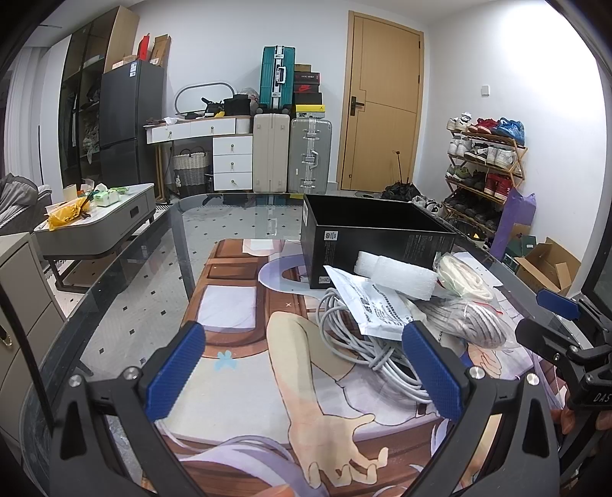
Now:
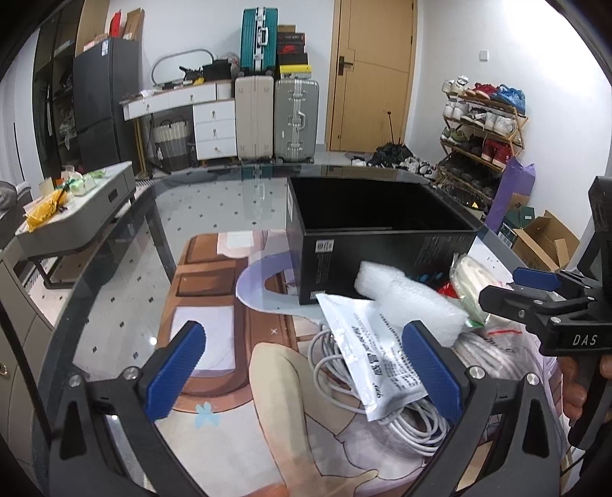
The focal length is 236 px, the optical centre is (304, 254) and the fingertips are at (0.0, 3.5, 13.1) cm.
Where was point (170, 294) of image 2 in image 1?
[201, 278]
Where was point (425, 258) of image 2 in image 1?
[411, 254]
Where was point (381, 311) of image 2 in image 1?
[373, 283]
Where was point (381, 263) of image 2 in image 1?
[375, 255]
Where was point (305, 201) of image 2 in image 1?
[318, 208]
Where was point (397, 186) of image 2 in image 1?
[392, 204]
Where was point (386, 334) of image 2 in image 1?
[377, 296]
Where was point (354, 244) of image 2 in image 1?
[354, 238]
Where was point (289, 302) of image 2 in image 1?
[302, 286]
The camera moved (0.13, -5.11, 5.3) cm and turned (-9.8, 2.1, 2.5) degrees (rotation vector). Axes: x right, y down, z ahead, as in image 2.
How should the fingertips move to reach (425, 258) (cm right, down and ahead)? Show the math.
Same point in image 1: (411, 254)
Lens distortion: small
Corrected for the turn = (411, 254) rotated by (9.8, -2.1, -2.5) degrees = (401, 209)
Disparity in y = 209 - 258 = -49 px
Pixels from centre = 209 - 254 = -45 px
Depth = (focal length * move down - pixels from centre * move ahead) / disparity = (236 * (-5.11) - (-45) * 5.3) / (-49) = (-1205.96 - (-238.5)) / (-49) = -967.46 / (-49) = 19.7 cm
Right of the camera: about 11.1 cm
Down from the camera: about 0.4 cm
From the fingertips = (right, down, depth) - fingertips = (11.1, 0.4, 19.7) - (0.0, 3.5, 13.1) = (11.1, -3.1, 6.6) cm
Is that point where the fingertips would close? no
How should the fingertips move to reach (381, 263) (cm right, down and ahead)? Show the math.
Same point in image 1: (375, 255)
Lens distortion: small
Corrected for the turn = (375, 255) rotated by (9.8, -2.1, -2.5) degrees = (366, 212)
Disparity in y = 212 - 263 = -51 px
Pixels from centre = 212 - 254 = -42 px
Depth = (focal length * move down - pixels from centre * move ahead) / disparity = (236 * (-5.11) - (-42) * 5.3) / (-51) = (-1205.96 - (-222.6)) / (-51) = -983.36 / (-51) = 19.3 cm
Right of the camera: about 6.5 cm
Down from the camera: about 0.8 cm
From the fingertips = (right, down, depth) - fingertips = (6.5, 0.8, 19.3) - (0.0, 3.5, 13.1) = (6.5, -2.7, 6.2) cm
Is that point where the fingertips would close? no
